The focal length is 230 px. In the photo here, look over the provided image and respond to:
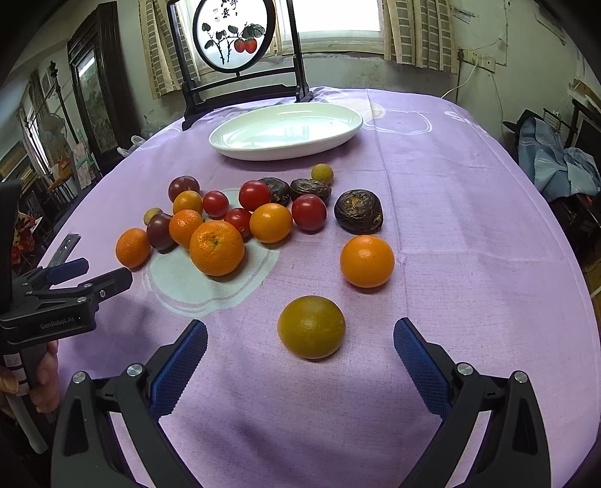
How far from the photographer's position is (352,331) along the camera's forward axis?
145 mm

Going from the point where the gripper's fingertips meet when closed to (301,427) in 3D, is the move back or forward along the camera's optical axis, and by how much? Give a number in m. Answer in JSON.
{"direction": "back", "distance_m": 0.020}

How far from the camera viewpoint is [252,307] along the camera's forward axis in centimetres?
16.7

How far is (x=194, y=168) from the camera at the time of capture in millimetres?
335

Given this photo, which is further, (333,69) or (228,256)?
(333,69)

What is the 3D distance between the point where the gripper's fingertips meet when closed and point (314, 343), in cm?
1.6

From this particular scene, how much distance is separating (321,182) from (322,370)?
0.178 metres

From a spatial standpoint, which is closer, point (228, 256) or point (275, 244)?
point (228, 256)

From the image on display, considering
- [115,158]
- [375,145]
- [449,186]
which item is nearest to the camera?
[449,186]

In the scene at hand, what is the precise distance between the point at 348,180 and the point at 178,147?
39.5 cm

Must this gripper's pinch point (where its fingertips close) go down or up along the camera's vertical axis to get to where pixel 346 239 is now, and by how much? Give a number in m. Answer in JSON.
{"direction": "up", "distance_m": 0.051}

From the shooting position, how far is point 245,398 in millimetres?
123

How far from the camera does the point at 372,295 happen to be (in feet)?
0.529

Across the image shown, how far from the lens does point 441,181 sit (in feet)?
0.779

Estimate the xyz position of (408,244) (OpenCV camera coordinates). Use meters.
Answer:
(0.093, -0.010, 0.186)

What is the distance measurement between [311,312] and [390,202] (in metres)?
0.158

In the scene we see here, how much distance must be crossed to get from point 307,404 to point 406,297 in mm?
101

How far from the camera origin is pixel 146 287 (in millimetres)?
190

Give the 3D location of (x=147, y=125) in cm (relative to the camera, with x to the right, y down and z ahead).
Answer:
(-113.1, -95.1, 121.6)

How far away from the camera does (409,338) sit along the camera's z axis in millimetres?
93

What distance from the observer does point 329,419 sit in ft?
0.361

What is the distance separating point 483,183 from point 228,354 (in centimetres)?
34.8

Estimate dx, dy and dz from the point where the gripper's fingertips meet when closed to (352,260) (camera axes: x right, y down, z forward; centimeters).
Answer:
(3.2, -3.3, 2.3)

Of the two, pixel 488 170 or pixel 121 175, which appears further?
pixel 121 175

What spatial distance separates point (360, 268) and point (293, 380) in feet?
0.274

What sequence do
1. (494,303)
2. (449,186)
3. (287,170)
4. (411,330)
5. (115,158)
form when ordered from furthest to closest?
1. (115,158)
2. (287,170)
3. (449,186)
4. (494,303)
5. (411,330)

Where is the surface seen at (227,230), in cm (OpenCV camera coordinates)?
(-5.7, -2.0, 17.3)
